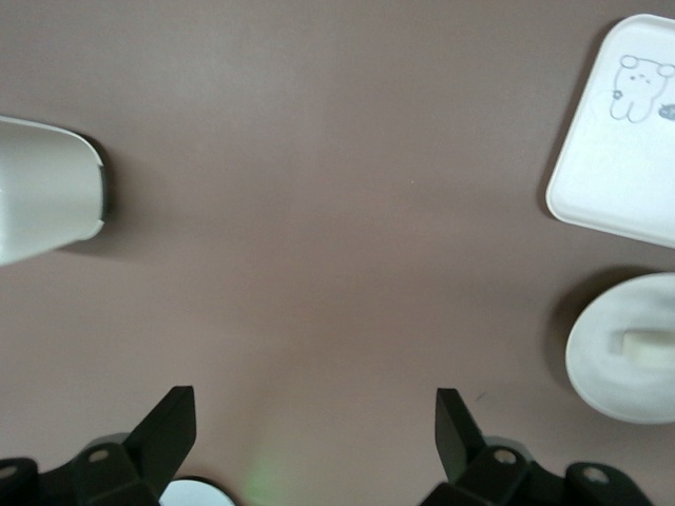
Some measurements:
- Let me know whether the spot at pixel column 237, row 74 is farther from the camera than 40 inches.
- No
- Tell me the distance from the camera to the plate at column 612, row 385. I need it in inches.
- 21.3 inches
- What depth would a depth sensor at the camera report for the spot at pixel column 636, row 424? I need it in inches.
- 22.5 inches
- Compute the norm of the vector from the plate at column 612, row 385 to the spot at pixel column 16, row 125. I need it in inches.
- 32.0 inches
